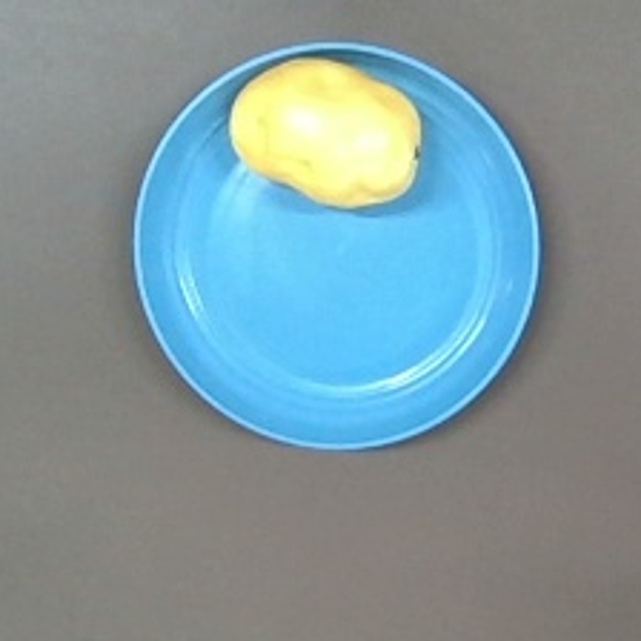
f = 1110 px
Point to the potato, then give the depth in cm. Answer: (330, 135), 50.3 cm
At which pixel can you see a plate, and how far away, in cm? Answer: (376, 324), 56.8 cm
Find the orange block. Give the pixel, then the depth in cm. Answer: I don't see any orange block in this image.
